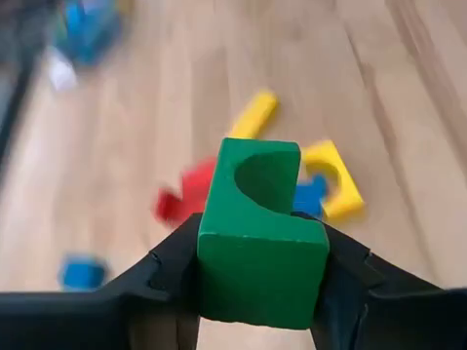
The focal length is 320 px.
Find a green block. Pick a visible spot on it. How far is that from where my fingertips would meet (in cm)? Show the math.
Where the fingertips would meet: at (244, 232), depth ~ 11.0 cm
Green block: at (261, 233), depth ~ 7.3 cm
Forward = object depth - fingertip depth = 7.3 - 11.0 = -3.7 cm
Right of the fingertips ~ 0.1 cm
Down from the fingertips ~ -0.6 cm
Distance = sqrt(forward**2 + right**2 + down**2) = sqrt((-3.7)**2 + 0.1**2 + (-0.6)**2) = 3.7 cm
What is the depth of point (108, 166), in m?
0.385
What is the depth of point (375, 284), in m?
0.060
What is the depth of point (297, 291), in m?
0.076
